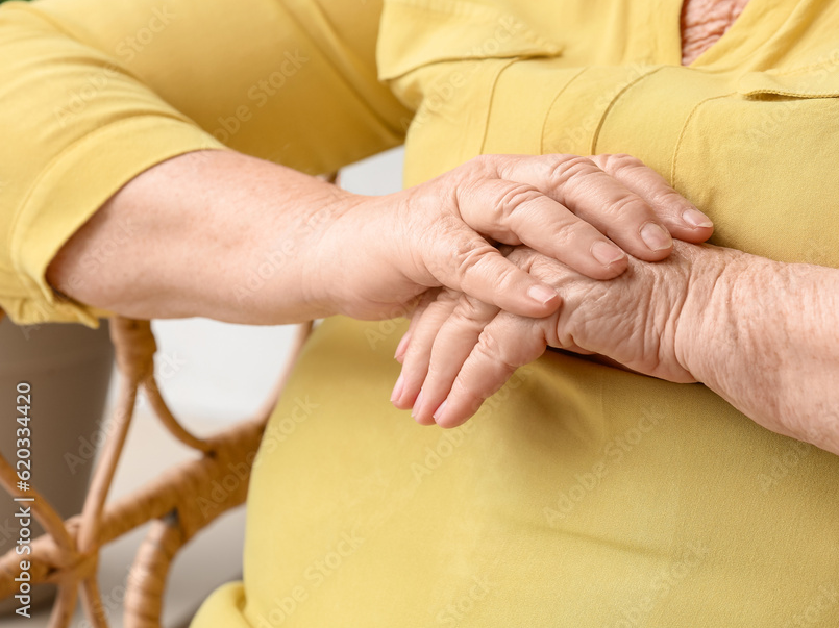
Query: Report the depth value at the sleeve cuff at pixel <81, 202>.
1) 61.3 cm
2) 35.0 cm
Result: 1) 61.3 cm
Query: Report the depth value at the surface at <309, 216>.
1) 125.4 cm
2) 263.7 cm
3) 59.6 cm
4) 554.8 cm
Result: 3) 59.6 cm
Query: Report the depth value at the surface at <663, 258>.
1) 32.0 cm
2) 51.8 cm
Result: 2) 51.8 cm
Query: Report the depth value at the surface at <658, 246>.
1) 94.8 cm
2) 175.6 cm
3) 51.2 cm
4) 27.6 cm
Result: 3) 51.2 cm
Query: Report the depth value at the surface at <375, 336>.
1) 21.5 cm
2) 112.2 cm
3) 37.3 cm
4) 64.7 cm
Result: 4) 64.7 cm
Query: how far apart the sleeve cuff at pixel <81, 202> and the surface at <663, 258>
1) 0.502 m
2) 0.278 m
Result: 2) 0.278 m
